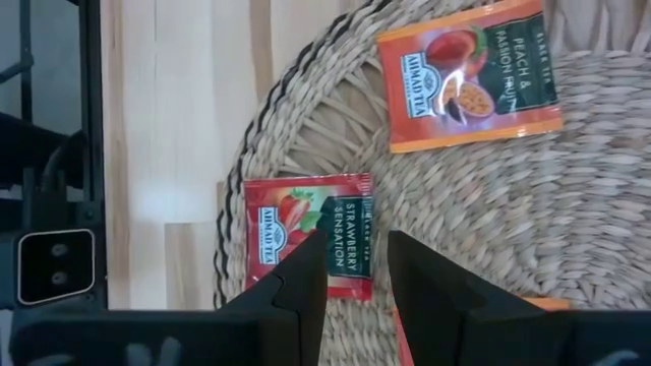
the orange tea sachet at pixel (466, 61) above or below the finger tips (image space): above
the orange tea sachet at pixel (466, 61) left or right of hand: right
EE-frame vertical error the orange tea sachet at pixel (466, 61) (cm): up: 5.6
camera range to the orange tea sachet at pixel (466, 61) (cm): 15.7
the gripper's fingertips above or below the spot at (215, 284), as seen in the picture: above
